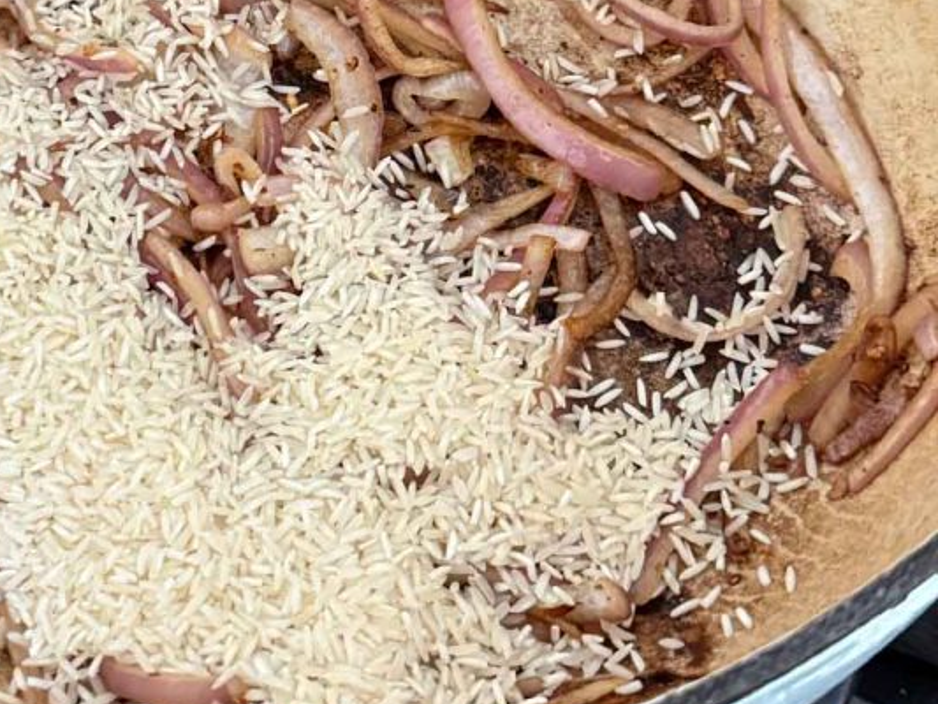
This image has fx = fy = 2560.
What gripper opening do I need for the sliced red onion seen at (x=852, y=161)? Around 0.007 m
